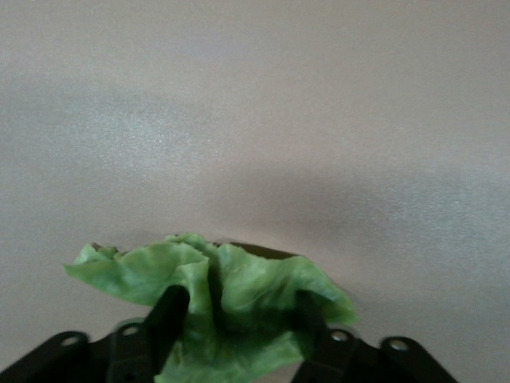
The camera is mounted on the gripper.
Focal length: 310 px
**Compute the distance between the fingertips and the lettuce at [232, 306]. [inches] Use a full sentence.**
The separation between the fingertips and the lettuce at [232, 306] measures 1.4 inches.

